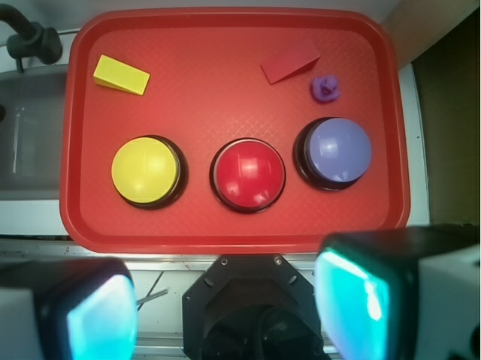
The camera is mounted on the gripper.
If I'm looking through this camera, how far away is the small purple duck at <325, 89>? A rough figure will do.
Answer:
Approx. 29 cm.
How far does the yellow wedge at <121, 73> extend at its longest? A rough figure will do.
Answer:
Approx. 6 cm.
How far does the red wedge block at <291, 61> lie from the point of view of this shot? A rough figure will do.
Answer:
Approx. 30 cm.
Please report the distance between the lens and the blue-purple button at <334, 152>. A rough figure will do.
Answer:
Approx. 27 cm.
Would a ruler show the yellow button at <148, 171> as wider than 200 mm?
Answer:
No.
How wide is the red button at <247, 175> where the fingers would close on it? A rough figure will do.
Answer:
Approx. 8 cm.
